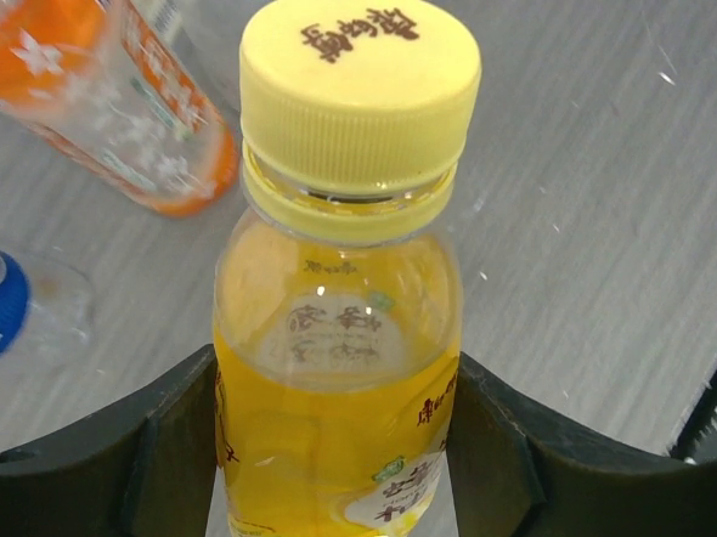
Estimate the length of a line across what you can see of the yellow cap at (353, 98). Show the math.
True size: about 2.8 cm
Edge pixels: (241, 98), (475, 98)
Size in the image = 475 - 241 = 234 px
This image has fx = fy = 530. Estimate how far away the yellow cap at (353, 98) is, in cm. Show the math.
Distance = focal length * true size / size in the image = 530 * 2.8 / 234 = 6.3 cm
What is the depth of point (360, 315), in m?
0.085
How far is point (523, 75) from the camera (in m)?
0.314
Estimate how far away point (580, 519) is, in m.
0.061
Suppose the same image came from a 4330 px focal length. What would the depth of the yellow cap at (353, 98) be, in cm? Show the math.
Distance = focal length * true size / size in the image = 4330 * 2.8 / 234 = 51.8 cm
